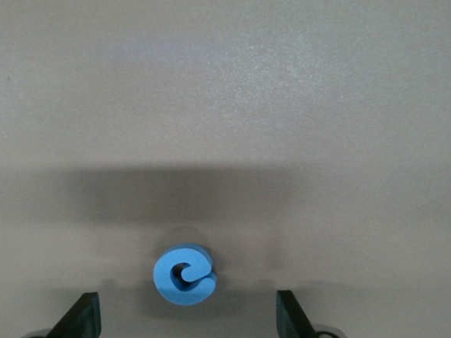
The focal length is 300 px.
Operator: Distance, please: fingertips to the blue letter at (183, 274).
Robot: Around 1.6cm
